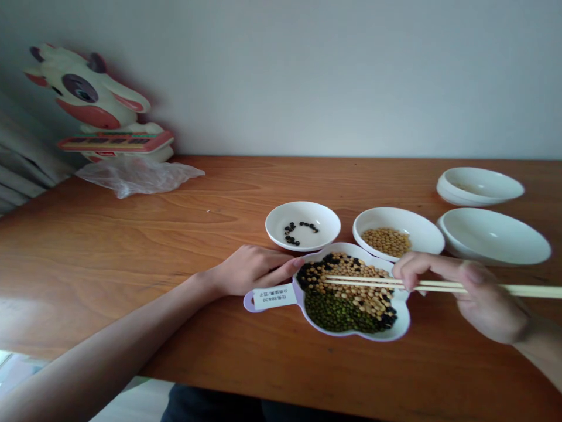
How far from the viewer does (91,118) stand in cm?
42.2

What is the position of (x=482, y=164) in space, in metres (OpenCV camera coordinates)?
(0.516, -0.157, 0.476)

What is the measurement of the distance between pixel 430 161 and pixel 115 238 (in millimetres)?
768

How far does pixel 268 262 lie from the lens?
0.24 metres

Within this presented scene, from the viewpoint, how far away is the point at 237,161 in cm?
53.1

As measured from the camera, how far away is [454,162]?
0.48m

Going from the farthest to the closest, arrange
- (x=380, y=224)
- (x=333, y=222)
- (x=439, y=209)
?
(x=439, y=209)
(x=380, y=224)
(x=333, y=222)

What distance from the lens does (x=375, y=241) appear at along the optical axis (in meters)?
0.30

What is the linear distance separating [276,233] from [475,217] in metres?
0.32

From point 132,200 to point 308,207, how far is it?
420 millimetres

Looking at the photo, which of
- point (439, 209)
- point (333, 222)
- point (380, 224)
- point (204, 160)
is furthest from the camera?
point (204, 160)

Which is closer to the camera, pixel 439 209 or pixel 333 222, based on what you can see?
pixel 333 222

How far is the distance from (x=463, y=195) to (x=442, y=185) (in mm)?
42

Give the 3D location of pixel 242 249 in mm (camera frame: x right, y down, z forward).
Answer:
(-56, 76, 266)

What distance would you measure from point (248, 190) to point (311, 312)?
0.33 m

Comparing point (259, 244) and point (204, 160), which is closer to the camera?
point (259, 244)

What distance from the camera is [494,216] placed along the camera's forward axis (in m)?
0.28

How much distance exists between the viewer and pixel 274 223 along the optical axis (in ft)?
1.00

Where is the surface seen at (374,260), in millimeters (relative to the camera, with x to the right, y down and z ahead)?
(133, 93, 261)

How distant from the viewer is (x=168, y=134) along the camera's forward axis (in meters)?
0.49

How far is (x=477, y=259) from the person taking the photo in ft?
0.81

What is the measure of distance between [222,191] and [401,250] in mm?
390
